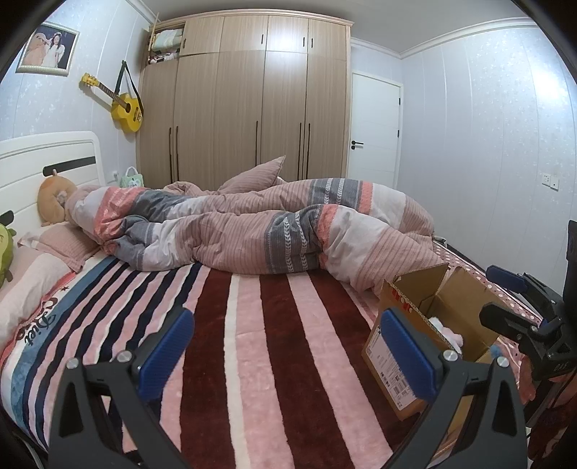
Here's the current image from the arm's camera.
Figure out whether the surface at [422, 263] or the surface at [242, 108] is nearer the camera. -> The surface at [422, 263]
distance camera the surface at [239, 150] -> About 1.94 metres
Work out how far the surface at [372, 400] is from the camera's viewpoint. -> About 0.26 metres
